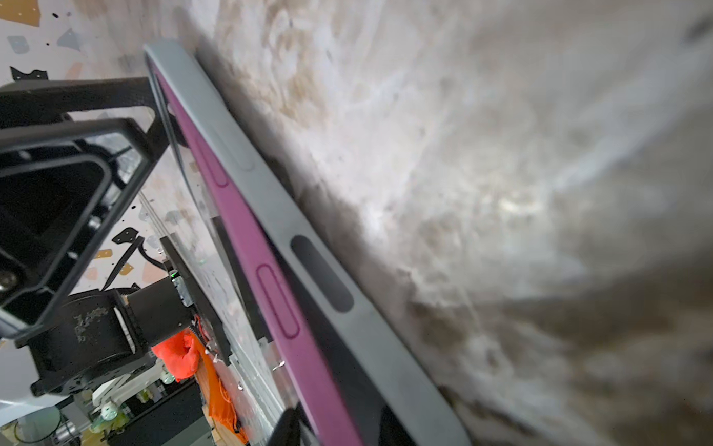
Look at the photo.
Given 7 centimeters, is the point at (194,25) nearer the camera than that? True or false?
False.
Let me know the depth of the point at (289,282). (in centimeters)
About 8.3 centimeters.
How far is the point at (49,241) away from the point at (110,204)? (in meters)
About 0.029 meters.
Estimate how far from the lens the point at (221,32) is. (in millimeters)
About 95 millimeters.
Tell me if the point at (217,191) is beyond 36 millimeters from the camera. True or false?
True.
